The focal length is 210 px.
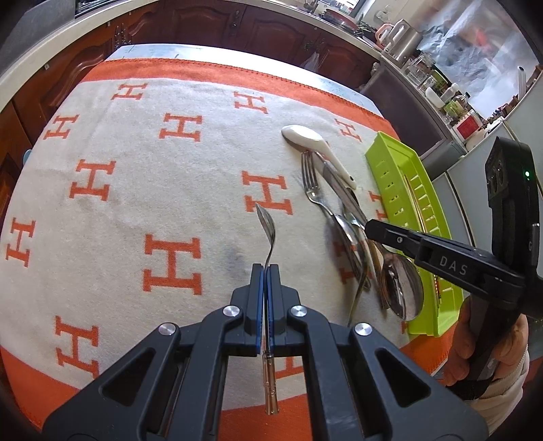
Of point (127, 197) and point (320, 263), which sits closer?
point (127, 197)

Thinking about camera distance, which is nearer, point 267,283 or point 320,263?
point 267,283

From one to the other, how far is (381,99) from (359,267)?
1.001 metres

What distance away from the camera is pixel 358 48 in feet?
2.420

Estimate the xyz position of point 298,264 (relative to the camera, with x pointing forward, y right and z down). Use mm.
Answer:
(181, 29, 45)

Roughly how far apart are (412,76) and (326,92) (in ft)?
2.584

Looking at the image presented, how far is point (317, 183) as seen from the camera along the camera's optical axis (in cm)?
22.9

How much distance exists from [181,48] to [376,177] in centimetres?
44.2

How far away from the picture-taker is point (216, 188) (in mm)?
186

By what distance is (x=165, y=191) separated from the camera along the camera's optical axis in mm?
168

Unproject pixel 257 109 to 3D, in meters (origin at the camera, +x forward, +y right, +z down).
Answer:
(0.260, -0.012, -0.141)

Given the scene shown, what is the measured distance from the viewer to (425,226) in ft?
0.906

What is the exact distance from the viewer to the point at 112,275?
12.2 cm

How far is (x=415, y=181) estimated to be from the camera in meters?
0.306

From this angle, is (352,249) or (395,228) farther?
(352,249)

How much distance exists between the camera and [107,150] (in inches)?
6.33

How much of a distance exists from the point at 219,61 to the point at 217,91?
126mm

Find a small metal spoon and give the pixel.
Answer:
(266, 223)
